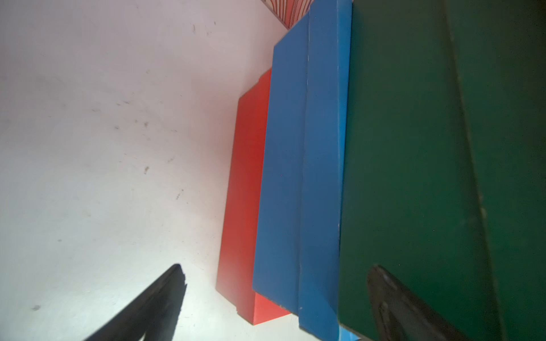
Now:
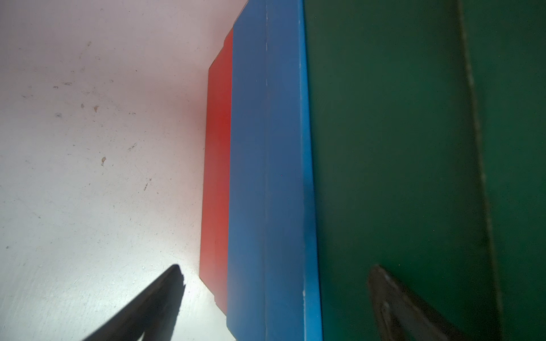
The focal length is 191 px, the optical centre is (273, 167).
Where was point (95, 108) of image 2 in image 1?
[145, 124]
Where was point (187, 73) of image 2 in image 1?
[221, 100]
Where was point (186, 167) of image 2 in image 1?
[213, 182]
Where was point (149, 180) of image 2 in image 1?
[181, 190]
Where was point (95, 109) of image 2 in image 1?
[145, 125]
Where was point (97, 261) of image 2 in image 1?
[130, 262]
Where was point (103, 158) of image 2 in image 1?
[146, 168]
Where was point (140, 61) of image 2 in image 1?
[184, 88]
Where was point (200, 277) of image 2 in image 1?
[216, 288]
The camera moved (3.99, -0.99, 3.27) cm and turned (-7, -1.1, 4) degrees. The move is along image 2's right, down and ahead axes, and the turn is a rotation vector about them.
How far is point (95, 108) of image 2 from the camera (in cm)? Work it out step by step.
In image 1: (145, 124)
Lens distortion: small
With the camera's turn undone = (145, 124) rotated by (7, 1.1, -4) degrees = (143, 109)
Shift in x = 143 − 95 = 48 px
Pixels from centre = 143 − 273 = -130 px
Depth = (focal length × move right − pixels from centre × move ahead) / shift = (191 × 3.99 − (-130) × 3.27) / 48 = (762.09 − (-425.1)) / 48 = 1187.19 / 48 = 24.7 cm
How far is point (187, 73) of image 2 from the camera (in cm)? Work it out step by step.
In image 1: (221, 100)
Lens distortion: small, but non-square pixels can throw off triangulation
Depth ≈ 31.7 cm
